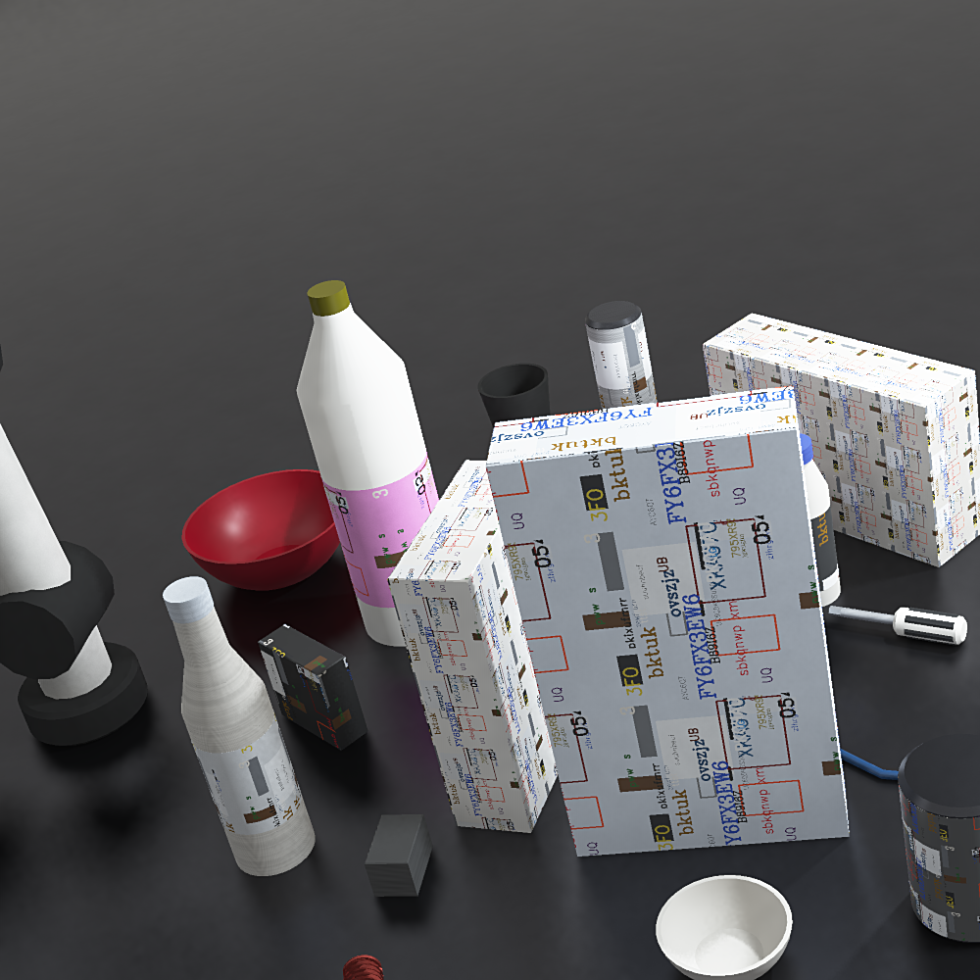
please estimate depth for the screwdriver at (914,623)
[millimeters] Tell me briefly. 1321 mm from the camera.
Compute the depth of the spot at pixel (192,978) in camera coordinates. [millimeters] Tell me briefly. Its depth is about 1180 mm.
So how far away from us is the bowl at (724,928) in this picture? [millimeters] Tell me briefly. Maybe 1115 mm.
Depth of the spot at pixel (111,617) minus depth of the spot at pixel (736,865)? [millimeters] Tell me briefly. by 430 mm
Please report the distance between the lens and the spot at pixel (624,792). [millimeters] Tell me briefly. It's roughly 1169 mm from the lens.
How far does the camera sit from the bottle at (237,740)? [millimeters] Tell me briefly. It's about 1192 mm away.
